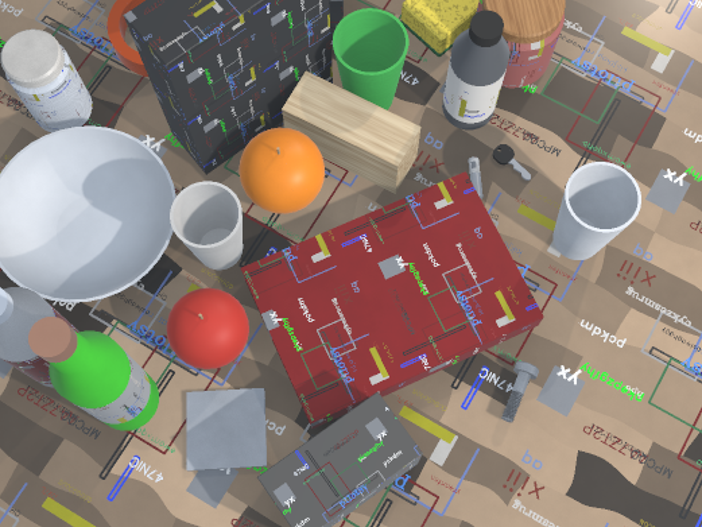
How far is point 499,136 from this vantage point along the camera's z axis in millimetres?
964

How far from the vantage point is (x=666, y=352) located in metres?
0.886

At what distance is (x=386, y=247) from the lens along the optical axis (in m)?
0.891

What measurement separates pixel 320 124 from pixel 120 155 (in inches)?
8.04

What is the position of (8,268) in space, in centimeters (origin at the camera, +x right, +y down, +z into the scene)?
(-32.1, 0.5, 87.3)

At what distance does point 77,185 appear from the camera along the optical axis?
3.090ft

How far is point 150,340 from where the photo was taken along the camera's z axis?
0.893 m

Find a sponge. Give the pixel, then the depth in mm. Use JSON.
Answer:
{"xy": [445, 4], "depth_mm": 975}

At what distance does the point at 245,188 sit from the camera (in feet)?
2.931

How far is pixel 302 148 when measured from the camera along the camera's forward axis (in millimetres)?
881

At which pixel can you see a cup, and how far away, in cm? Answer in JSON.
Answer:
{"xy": [596, 205], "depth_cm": 90.1}

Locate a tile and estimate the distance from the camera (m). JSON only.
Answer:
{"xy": [225, 429], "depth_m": 0.859}

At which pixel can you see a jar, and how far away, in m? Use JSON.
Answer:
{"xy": [46, 80], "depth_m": 0.876}

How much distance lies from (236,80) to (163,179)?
13.2 cm

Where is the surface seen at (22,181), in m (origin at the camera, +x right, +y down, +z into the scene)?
(-0.323, -0.080, 0.919)

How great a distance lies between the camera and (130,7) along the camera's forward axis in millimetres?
997

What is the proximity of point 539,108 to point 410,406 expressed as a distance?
0.346 m
